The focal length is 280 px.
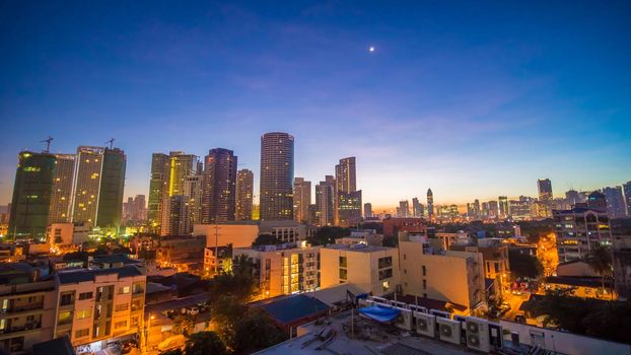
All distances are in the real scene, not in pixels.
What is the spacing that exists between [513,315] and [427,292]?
514 inches

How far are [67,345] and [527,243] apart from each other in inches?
3667

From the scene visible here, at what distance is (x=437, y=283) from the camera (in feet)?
125

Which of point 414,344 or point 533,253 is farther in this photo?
point 533,253

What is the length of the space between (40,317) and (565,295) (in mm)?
52409

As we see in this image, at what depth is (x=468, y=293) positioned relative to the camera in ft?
116

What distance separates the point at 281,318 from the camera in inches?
1060

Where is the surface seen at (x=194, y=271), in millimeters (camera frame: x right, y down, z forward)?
(-33124, 25640, 77562)

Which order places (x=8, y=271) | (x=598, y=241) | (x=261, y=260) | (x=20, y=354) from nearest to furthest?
(x=20, y=354), (x=8, y=271), (x=261, y=260), (x=598, y=241)

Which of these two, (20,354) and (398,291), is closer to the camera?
(20,354)

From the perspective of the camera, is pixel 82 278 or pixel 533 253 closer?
pixel 82 278

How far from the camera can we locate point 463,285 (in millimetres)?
35625

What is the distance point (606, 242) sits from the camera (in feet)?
208

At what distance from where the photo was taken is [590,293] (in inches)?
1752

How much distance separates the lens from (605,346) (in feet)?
52.6

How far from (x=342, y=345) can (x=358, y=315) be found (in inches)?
188

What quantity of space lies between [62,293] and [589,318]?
162 ft

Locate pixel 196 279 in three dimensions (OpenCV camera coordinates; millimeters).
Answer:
(-22255, 19035, 53000)

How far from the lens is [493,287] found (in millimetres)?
45281

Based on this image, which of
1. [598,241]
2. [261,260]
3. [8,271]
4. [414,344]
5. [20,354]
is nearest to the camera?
[414,344]

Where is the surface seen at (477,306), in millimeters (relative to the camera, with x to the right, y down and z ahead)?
(20983, 16774, 36812)

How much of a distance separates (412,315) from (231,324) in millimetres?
16235

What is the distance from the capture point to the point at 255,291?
43375 mm
